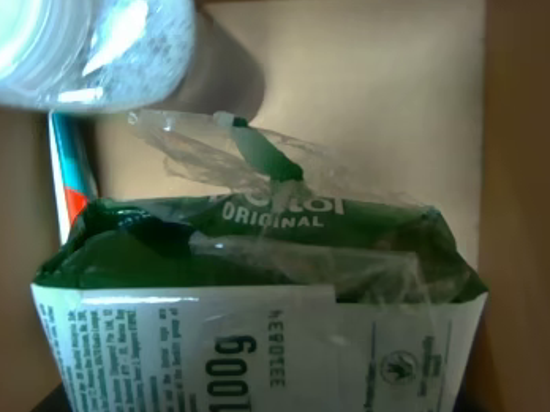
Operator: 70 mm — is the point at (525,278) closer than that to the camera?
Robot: No.
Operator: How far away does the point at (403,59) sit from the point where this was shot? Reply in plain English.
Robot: The distance between the lens and the point at (403,59) is 211 mm.
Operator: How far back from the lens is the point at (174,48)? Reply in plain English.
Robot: Seen from the camera, the point at (174,48) lies at a depth of 124 mm.
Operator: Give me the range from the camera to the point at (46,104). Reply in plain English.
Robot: In camera coordinates, the point at (46,104) has a depth of 123 mm.
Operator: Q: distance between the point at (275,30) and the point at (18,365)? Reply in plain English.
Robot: The segment joining the point at (275,30) and the point at (18,365) has a length of 172 mm.
